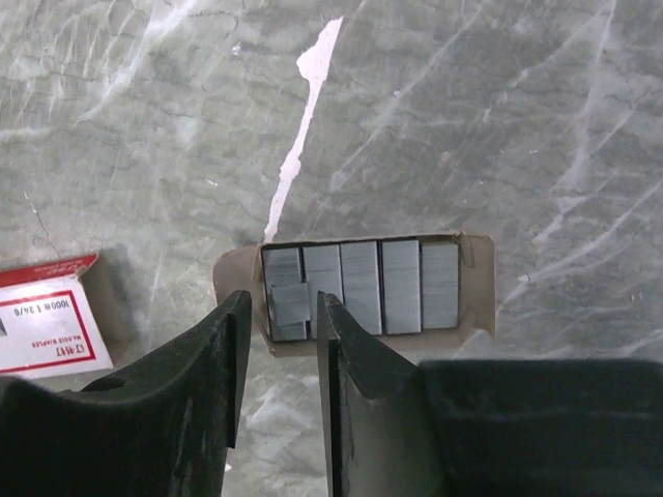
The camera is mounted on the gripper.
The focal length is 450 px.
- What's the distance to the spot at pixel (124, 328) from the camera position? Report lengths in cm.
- It's 16.8 centimetres away.
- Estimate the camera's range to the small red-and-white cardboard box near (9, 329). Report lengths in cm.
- Roughly 15.1 centimetres from the viewpoint.
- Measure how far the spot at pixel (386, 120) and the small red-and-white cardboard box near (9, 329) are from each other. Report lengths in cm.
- I'd say 15.0 centimetres.
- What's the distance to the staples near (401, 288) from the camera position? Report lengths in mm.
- The depth is 161 millimetres.
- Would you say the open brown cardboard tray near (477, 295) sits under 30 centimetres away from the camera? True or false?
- True
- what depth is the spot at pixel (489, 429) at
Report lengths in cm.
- That's 3.2 centimetres.
